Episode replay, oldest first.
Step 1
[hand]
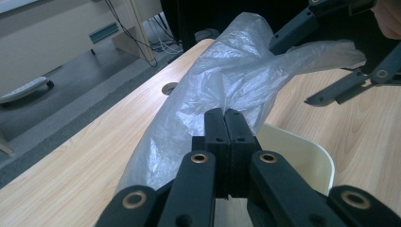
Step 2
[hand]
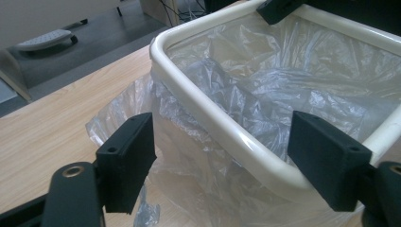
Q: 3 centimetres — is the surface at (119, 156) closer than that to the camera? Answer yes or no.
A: No
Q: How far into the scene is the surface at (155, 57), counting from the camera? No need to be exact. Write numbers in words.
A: Sixteen centimetres
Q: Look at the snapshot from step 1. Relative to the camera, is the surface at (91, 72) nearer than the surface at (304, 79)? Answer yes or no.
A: No
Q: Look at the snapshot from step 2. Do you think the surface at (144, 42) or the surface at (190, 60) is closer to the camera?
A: The surface at (190, 60)
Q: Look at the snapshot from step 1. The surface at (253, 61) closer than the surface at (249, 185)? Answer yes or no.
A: No
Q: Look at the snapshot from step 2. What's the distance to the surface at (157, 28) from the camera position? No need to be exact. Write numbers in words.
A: One hundred seventy-four centimetres
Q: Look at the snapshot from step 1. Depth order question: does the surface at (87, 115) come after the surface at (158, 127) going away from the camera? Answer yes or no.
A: Yes
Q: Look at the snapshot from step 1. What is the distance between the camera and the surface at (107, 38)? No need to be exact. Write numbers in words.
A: One hundred forty-three centimetres
